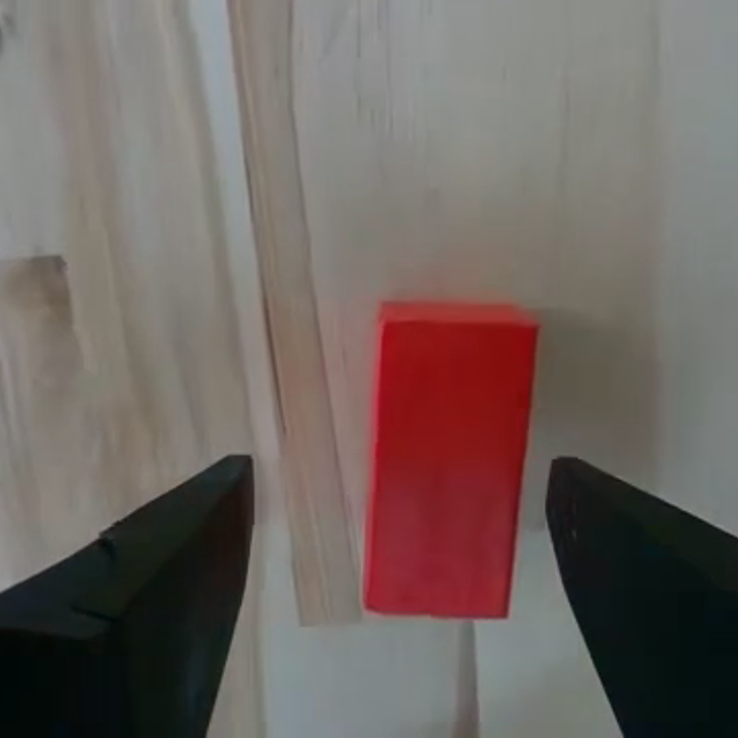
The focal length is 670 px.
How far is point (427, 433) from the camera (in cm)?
12.4
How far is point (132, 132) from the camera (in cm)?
14.6
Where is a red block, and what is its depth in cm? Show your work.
Position in the image: (456, 361)
Endpoints: (375, 455), (522, 464)
Span in the image = √((522 - 375)² + (464 - 455)²) = 147 px
True span ≈ 2.8 cm
Depth = focal length × true span / span in the image = 670 × 2.8 / 147 = 12.8 cm
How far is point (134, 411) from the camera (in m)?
0.159
